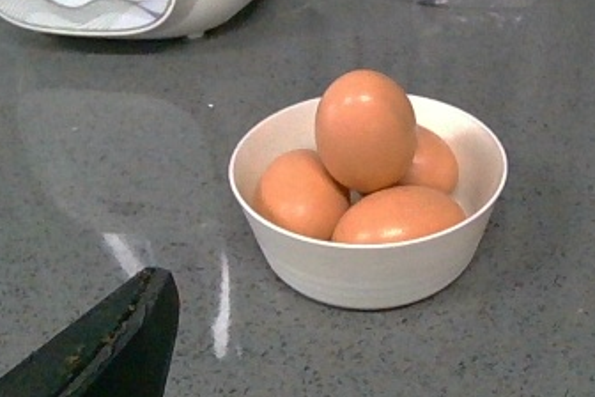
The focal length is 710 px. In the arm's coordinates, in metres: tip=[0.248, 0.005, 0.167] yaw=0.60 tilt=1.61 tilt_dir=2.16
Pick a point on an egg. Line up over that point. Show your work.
Egg: pixel (363, 128)
Spot straight below the gripper: below the picture
Gap right in the picture ≈ -0.020 m
Gap up in the picture ≈ 0.170 m
Picture right, in the arm's axes = (cos(yaw), sin(yaw)) = (cos(0.60), sin(0.60)) = (0.825, 0.565)
Picture up, in the arm's axes = (-sin(yaw), cos(yaw)) = (-0.565, 0.825)
Move = gap right × picture right + gap up × picture up = -0.020 × (0.825, 0.565) + 0.170 × (-0.565, 0.825) = (-0.113, 0.129) m
Target = tip + move = (0.248, 0.005) + (-0.113, 0.129) = (0.135, 0.134) m
Length of the move = √((-0.113)² + 0.129²) = 0.171 m
Lined up to begin with (within 0.02 m)? 0.171 ≥ 0.02, so no
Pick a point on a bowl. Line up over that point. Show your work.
Bowl: pixel (303, 261)
Spot straight below the gripper: below the picture
Gap right in the picture ≈ -0.044 m
Gap up in the picture ≈ 0.140 m
Picture right, in the arm's axes = (cos(yaw), sin(yaw)) = (cos(0.60), sin(0.60)) = (0.825, 0.565)
Picture up, in the arm's axes = (-sin(yaw), cos(yaw)) = (-0.565, 0.825)
Move = gap right × picture right + gap up × picture up = -0.044 × (0.825, 0.565) + 0.140 × (-0.565, 0.825) = (-0.115, 0.091) m
Target = tip + move = (0.248, 0.005) + (-0.115, 0.091) = (0.133, 0.096) m
Length of the move = √((-0.115)² + 0.091²) = 0.147 m
Lined up to begin with (within 0.02 m)? 0.147 ≥ 0.02, so no
